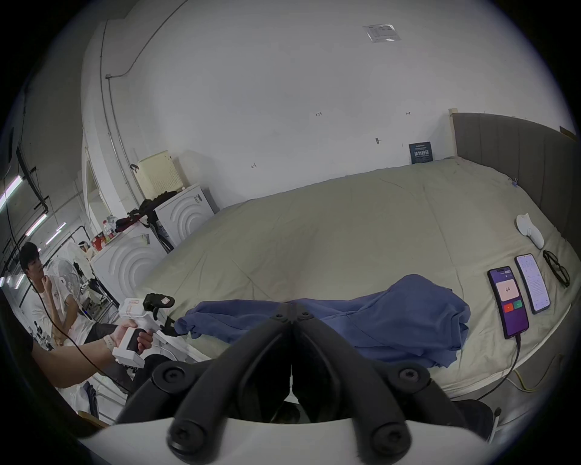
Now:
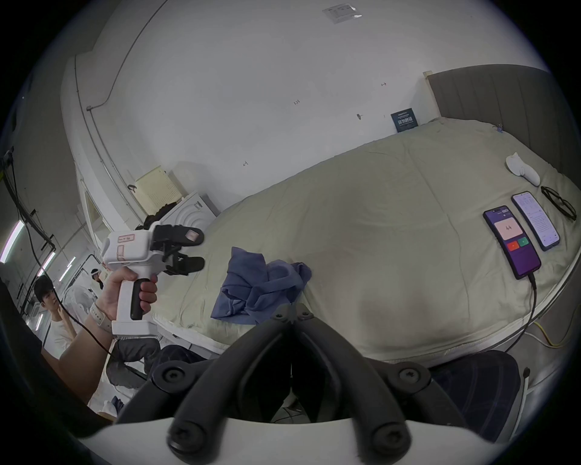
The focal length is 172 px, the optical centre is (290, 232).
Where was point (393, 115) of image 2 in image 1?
[411, 146]
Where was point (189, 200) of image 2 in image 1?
[190, 191]
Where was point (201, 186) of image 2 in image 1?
[204, 179]
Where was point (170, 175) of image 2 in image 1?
[175, 162]
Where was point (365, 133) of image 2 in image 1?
[379, 158]
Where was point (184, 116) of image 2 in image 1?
[200, 105]
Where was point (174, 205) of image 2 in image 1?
[174, 194]
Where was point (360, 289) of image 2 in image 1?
hidden
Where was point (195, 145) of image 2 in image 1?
[206, 136]
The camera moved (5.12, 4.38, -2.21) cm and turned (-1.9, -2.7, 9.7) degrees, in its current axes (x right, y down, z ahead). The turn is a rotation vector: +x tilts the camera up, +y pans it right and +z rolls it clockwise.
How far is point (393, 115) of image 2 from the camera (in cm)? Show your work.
Same point in image 1: (411, 146)
Lens distortion: too large to triangulate
Depth: about 85.5 cm
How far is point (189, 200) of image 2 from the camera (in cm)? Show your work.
Same point in image 1: (190, 191)
Lens distortion: too large to triangulate
Depth: about 145.1 cm
